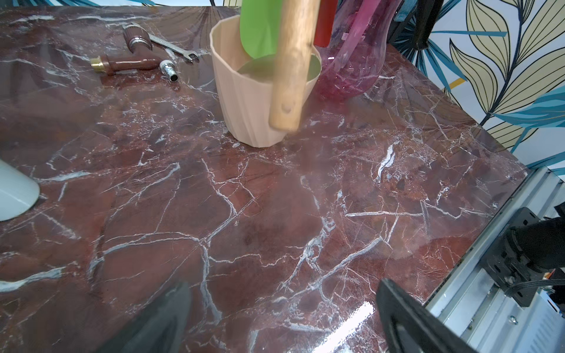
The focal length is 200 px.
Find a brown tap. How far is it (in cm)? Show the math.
Position in the image: (146, 60)
Edge pixels: (134, 68), (138, 25)
Size in pixels = √((138 − 134)² + (68 − 25)²) = 43 px
Real size ≈ 7.4 cm
Depth = focal length × real size ÷ size in pixels = 200 × 7.4 ÷ 43 = 34.4 cm
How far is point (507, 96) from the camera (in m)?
0.507
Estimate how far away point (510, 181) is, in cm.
43.6
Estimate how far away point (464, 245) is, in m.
0.324
